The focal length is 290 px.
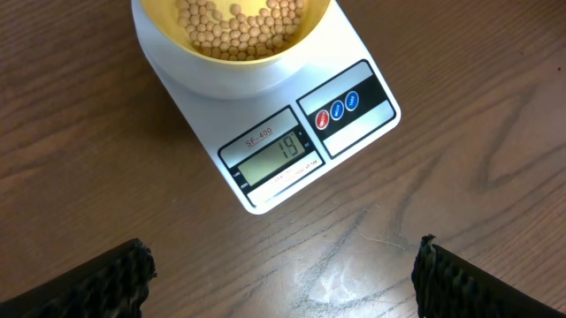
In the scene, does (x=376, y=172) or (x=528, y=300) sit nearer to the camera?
(x=528, y=300)

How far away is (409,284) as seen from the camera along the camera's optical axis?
25.1 centimetres

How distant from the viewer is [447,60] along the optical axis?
10.23 inches

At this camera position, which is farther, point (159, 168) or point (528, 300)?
point (159, 168)

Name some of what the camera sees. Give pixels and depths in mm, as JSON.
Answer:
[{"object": "scale", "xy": [355, 132], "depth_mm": 234}, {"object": "display", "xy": [279, 155], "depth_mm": 226}, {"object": "table", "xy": [88, 177], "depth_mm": 232}]

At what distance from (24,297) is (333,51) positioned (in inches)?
8.83

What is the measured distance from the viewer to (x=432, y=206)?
0.255 m

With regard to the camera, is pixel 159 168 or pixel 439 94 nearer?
pixel 159 168

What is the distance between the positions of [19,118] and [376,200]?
303 mm

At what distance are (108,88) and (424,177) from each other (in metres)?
0.281

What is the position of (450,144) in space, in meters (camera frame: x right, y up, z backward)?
(0.149, 0.013, -0.258)

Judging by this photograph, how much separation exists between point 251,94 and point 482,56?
218 mm

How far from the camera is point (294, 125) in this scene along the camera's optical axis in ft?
0.741

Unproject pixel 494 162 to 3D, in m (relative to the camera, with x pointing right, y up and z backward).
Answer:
(0.192, -0.004, -0.261)

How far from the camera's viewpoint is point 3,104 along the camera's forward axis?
0.752ft

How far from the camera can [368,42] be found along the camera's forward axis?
0.254 meters

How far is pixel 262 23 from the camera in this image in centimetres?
19.8

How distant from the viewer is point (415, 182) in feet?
0.833
